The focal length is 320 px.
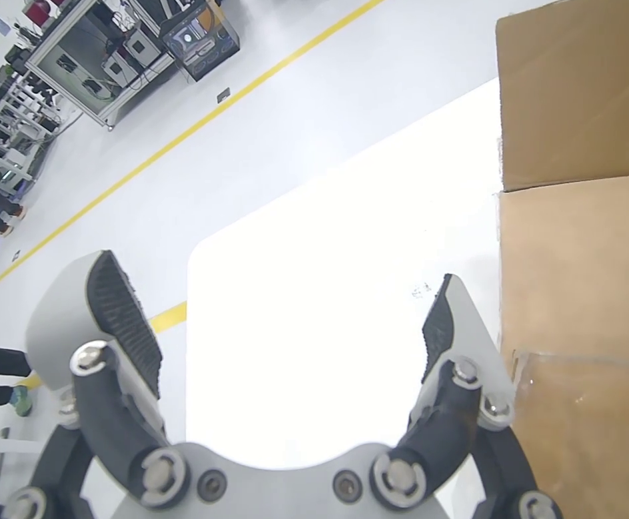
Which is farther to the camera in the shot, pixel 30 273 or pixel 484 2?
pixel 30 273

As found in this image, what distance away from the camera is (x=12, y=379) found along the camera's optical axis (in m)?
1.94

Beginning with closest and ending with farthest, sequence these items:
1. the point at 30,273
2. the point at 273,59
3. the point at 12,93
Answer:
the point at 273,59 → the point at 30,273 → the point at 12,93

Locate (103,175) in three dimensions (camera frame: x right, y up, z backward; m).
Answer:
(-1.888, 0.757, -2.656)

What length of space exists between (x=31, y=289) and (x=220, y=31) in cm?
260.9

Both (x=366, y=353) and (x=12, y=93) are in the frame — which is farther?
(x=12, y=93)

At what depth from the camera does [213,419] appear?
0.47 m

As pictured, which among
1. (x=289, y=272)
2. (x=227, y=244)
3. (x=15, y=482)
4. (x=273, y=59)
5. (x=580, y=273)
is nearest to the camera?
(x=580, y=273)

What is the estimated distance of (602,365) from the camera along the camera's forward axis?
0.609 ft

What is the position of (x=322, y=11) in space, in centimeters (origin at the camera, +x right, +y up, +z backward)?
(6.1, 169.0, -213.4)

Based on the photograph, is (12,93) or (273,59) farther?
(12,93)

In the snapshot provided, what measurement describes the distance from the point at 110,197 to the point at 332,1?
218.5cm

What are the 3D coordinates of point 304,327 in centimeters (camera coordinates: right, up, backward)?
(-1.4, -10.0, -47.2)

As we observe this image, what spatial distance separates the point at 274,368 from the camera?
464 millimetres

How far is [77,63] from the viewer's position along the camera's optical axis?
2.64 meters

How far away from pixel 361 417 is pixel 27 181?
5278 mm

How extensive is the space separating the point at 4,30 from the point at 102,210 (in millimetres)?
4657

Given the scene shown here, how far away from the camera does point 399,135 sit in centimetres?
54.1

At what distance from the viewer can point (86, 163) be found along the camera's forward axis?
3.02 m

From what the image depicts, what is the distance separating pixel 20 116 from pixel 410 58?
5.07 meters

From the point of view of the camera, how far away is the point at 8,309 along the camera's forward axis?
2.44 metres

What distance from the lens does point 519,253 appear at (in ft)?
0.78

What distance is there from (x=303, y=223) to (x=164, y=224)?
5.241ft
